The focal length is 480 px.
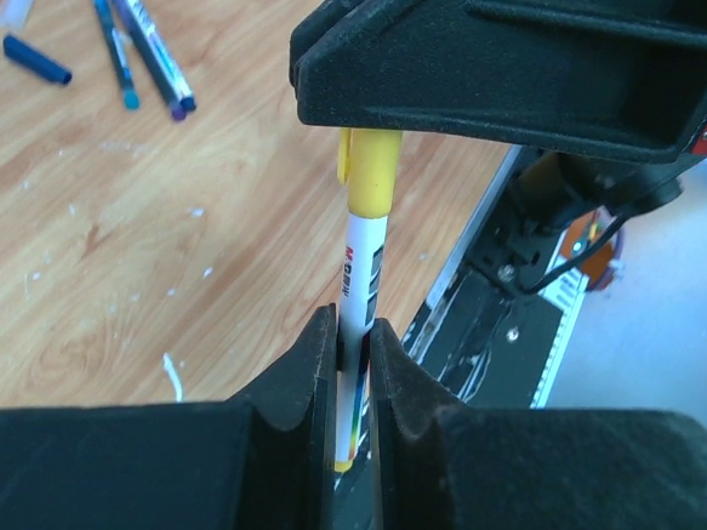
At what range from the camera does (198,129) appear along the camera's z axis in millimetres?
342

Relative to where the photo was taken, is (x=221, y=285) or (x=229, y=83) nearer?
(x=221, y=285)

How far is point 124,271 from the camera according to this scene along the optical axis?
29.3 cm

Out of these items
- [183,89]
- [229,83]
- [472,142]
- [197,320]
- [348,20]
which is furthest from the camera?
[472,142]

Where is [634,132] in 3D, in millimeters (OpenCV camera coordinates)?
(62, -29, 103)

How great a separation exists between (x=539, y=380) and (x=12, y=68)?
1.440ft

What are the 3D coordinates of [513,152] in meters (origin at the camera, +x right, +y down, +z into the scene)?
(0.155, -0.109, 0.455)

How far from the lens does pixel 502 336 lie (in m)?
0.38

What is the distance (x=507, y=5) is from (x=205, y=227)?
27.0 centimetres

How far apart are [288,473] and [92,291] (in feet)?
0.89

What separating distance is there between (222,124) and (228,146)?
18 millimetres

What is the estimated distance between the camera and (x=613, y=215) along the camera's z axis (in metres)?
0.34

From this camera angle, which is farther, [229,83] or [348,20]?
[229,83]

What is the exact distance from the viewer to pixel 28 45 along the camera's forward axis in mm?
305

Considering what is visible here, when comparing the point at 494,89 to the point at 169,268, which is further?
the point at 169,268

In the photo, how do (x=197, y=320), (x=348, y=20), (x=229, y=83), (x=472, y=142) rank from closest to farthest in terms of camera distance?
(x=348, y=20)
(x=197, y=320)
(x=229, y=83)
(x=472, y=142)

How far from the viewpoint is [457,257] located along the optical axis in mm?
392

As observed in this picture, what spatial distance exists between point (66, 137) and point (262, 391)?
0.30 meters

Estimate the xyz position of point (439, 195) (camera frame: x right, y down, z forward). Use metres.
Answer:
(0.073, -0.059, 0.404)

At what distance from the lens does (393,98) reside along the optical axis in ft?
0.30

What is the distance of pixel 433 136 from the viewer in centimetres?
42.3

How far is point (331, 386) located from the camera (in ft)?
0.39

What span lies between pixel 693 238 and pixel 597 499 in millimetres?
609
